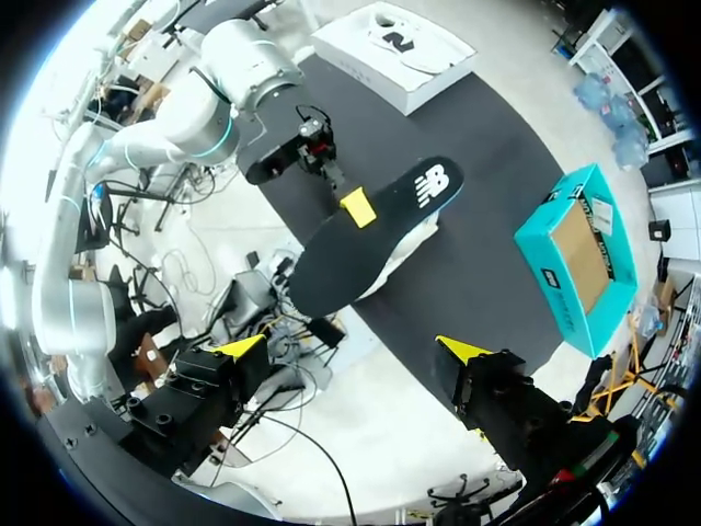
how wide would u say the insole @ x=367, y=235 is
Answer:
0.078m
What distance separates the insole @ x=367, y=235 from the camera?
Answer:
0.251m
